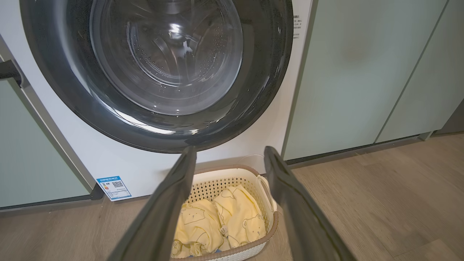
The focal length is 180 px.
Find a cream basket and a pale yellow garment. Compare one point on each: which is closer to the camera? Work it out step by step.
Cream basket: pixel (213, 179), depth ≈ 54.5 cm
Pale yellow garment: pixel (240, 216), depth ≈ 46.0 cm
Depths: 46.0 < 54.5
Closer: pale yellow garment
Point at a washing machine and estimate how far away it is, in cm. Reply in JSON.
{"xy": [160, 75], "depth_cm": 40.1}
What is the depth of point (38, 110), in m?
0.37
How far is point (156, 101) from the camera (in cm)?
42.8
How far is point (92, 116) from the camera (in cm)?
37.0
